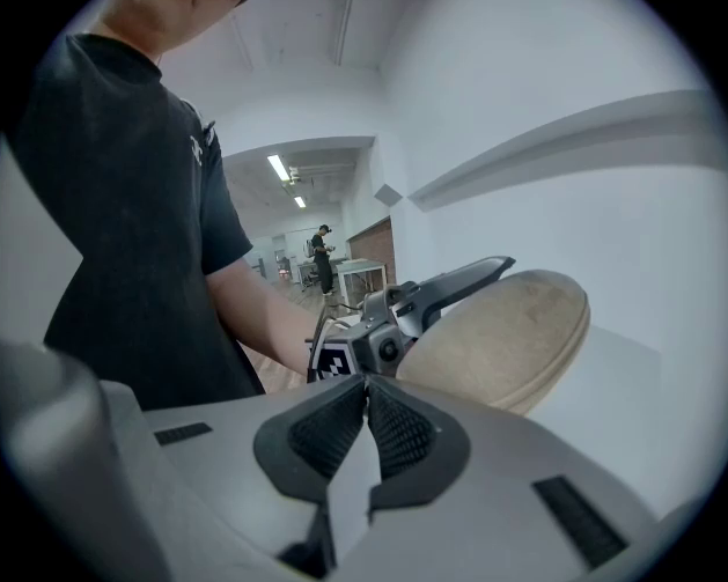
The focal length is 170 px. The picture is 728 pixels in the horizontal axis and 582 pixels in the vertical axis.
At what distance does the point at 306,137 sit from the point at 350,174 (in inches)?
123.87

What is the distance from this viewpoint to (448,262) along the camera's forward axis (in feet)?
4.499

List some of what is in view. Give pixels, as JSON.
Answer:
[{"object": "person", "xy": [324, 259]}]

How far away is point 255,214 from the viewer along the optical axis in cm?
462.5

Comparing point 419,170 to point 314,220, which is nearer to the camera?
point 419,170

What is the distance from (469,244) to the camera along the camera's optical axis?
3.621ft

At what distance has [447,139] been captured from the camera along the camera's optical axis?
823 mm

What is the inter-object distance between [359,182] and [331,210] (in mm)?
2208

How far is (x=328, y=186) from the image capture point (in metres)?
4.932

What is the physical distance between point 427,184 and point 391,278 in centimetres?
188.3

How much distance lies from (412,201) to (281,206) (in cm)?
475.0

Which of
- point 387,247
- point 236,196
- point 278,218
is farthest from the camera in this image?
point 278,218

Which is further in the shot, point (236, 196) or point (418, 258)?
point (236, 196)

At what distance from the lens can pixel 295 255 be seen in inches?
202.53

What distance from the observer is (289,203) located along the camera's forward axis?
15.819ft

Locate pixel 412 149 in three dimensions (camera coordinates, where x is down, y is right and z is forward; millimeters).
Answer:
(-1195, 408, 1215)

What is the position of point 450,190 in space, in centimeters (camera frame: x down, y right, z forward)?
(-77.0, 66.0, 114.6)

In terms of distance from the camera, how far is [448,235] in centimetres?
130.6
